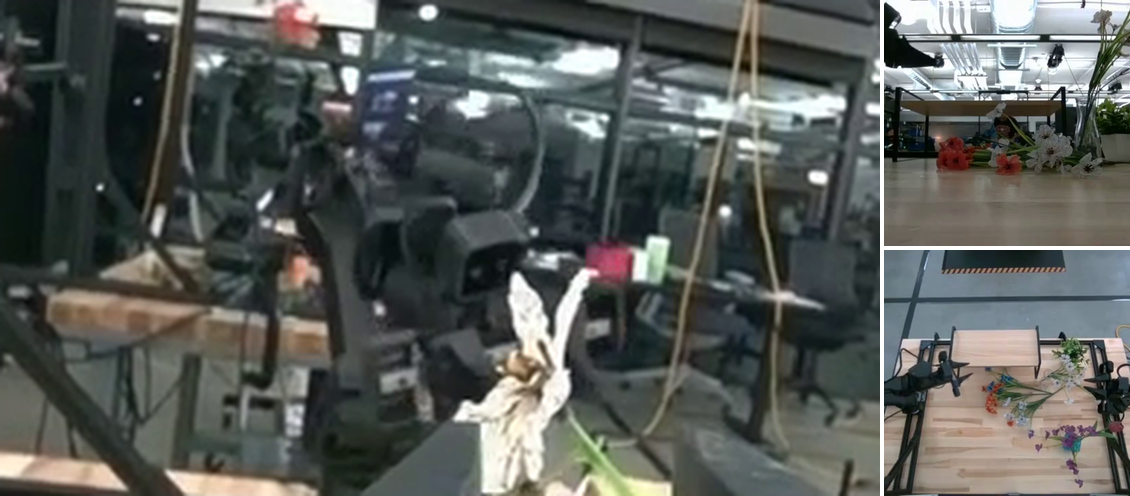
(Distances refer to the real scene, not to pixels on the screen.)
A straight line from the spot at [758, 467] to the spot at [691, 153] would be 5.23 metres long.
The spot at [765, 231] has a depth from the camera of 5.11 metres.
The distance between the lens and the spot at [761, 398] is 4.88 metres.
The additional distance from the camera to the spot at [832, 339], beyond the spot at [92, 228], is 3.18 metres.
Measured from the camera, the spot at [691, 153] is 5.11 metres away.
